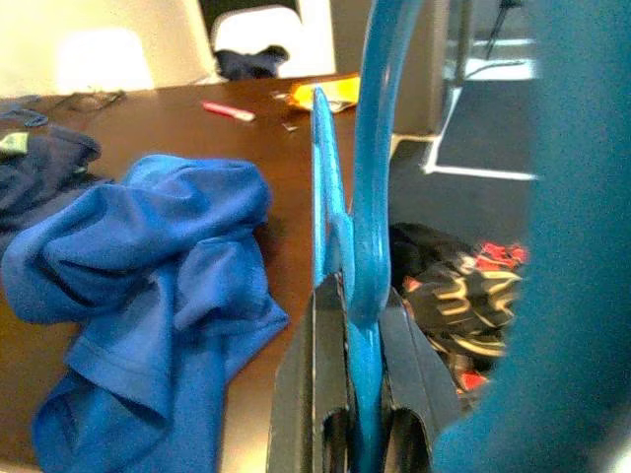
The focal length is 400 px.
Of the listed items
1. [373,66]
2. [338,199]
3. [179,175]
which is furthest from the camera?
[179,175]

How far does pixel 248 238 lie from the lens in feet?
1.07

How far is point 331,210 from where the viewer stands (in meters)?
0.10

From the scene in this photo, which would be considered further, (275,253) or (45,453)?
(275,253)

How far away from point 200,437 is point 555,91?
0.24 metres

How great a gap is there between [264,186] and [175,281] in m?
0.11

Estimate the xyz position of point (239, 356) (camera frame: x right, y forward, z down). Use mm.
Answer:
(-49, 264, 82)

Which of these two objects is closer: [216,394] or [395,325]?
[395,325]

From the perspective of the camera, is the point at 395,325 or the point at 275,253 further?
the point at 275,253

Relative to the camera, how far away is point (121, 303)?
11.23 inches

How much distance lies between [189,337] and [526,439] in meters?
0.24

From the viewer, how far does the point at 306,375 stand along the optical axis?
69mm

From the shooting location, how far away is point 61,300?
0.887ft

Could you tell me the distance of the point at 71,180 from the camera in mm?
483

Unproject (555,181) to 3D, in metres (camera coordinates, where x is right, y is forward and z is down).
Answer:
(0.028, 0.046, -0.006)

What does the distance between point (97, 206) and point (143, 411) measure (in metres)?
0.14

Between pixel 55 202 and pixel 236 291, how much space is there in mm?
296

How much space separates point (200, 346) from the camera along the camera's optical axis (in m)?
0.26

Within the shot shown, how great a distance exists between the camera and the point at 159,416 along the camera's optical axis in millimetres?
229

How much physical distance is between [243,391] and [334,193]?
0.19 meters

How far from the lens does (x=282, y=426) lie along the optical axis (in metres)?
0.06

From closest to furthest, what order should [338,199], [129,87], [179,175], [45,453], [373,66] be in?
[373,66]
[338,199]
[45,453]
[179,175]
[129,87]

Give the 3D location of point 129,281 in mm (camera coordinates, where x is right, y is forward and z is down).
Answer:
(-129, 281, 35)
